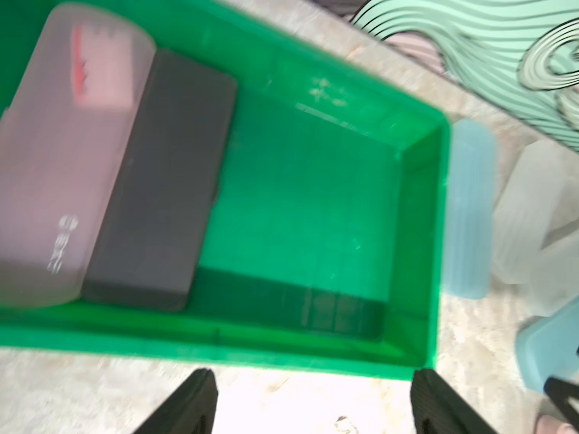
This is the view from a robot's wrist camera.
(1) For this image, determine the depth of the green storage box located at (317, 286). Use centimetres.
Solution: It's roughly 25.8 centimetres from the lens.
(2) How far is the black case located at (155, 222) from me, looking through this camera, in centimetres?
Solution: It's about 19.5 centimetres away.
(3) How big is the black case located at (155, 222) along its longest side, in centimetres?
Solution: 19.1 centimetres or so.
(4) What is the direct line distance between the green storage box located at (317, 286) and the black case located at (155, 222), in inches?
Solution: Looks like 5.9 inches.
